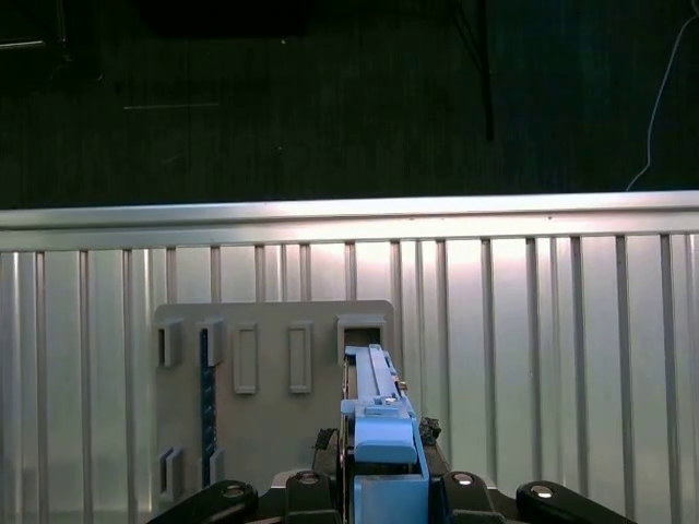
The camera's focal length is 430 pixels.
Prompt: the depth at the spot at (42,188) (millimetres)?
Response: 1198 millimetres

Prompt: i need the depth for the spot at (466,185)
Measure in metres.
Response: 1.196 metres

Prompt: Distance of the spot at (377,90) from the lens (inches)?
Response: 47.2 inches

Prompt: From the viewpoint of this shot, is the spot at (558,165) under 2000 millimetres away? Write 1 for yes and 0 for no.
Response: 1

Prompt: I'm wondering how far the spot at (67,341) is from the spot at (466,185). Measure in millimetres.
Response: 1043 millimetres

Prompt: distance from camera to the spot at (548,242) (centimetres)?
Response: 37.9 centimetres

